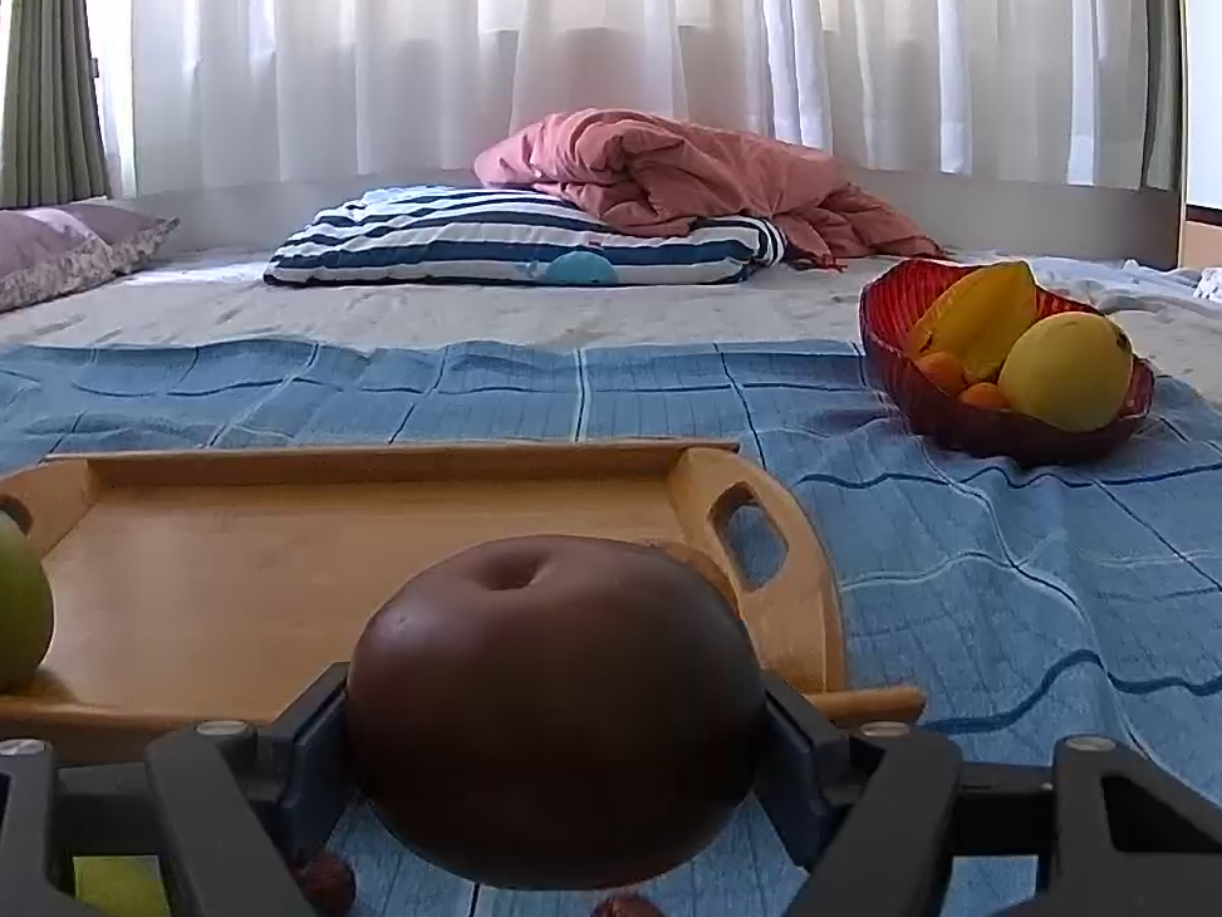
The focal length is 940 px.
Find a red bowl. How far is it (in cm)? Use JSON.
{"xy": [995, 422], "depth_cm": 52.2}
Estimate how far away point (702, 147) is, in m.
1.309
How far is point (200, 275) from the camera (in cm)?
149.5
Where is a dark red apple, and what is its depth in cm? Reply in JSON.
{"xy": [555, 711], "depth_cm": 10.5}
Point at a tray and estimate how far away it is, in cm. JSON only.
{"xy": [342, 560], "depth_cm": 39.0}
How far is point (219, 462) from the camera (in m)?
0.473
